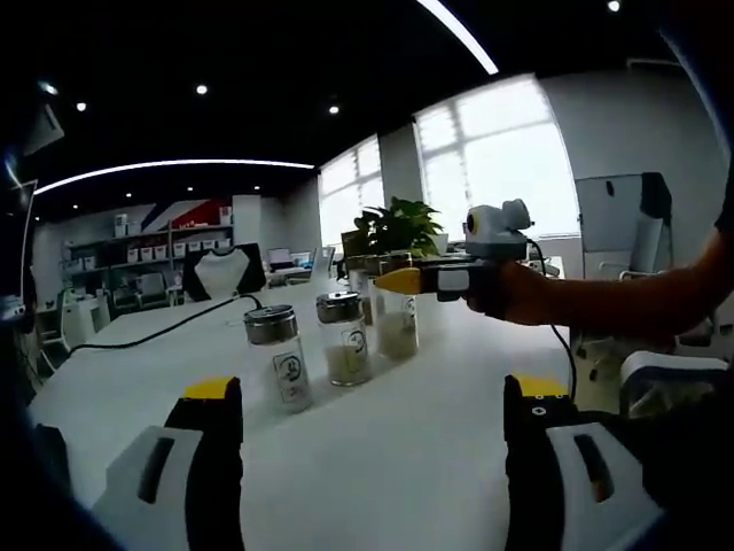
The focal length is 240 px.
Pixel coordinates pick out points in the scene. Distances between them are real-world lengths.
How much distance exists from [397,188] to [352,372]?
3.025m

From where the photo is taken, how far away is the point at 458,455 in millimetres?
114

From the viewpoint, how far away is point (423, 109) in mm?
2485

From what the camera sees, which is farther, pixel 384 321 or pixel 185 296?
pixel 185 296

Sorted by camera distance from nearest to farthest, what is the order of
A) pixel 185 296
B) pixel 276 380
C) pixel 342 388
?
pixel 276 380 < pixel 342 388 < pixel 185 296

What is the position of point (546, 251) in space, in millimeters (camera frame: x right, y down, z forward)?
(1597, -205, 1817)

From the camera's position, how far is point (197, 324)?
0.491 m

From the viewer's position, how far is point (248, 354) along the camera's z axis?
0.309m

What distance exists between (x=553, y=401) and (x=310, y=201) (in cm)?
488.3

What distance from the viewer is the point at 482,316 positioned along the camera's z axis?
40.2 centimetres

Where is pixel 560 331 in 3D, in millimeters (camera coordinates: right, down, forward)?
(262, 80, 259)

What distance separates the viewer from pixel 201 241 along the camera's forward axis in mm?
3853

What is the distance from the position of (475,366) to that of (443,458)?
134mm

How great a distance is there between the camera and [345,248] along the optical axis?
48.22 inches

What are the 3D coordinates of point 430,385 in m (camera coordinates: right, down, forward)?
(0.054, 0.106, 0.209)

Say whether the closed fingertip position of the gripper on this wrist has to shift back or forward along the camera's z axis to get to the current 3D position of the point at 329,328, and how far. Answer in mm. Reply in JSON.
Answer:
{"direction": "forward", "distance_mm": 95}

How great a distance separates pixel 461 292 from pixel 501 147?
96.81 inches

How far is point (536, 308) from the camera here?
0.759 ft

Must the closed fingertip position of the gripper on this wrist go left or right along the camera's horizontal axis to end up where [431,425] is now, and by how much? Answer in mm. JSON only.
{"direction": "right", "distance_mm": 45}

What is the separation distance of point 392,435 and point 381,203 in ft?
10.933

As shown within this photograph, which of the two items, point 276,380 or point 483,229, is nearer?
point 276,380

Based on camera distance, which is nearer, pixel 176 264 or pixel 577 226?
pixel 577 226

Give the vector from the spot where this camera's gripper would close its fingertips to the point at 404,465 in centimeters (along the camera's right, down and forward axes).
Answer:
(2.1, 6.7, -1.2)

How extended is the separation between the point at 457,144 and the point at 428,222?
192.1 cm

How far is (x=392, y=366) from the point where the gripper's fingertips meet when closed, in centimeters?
14.6

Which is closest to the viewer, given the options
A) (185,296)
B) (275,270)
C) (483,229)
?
(483,229)

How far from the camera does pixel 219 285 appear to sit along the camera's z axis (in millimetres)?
1034
